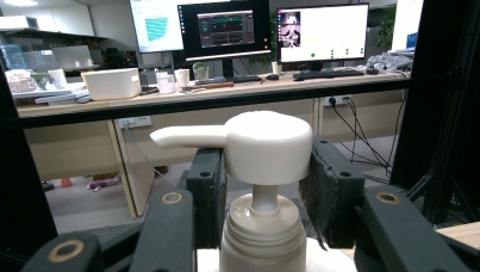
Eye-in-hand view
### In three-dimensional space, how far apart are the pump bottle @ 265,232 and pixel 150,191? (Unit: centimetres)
187.4

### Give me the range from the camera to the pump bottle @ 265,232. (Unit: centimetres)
9.0

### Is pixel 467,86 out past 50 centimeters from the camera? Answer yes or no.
Yes

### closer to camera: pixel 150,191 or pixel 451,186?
pixel 451,186

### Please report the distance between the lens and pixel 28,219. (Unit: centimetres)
98.9

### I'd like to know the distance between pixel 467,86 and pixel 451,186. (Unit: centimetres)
49.2

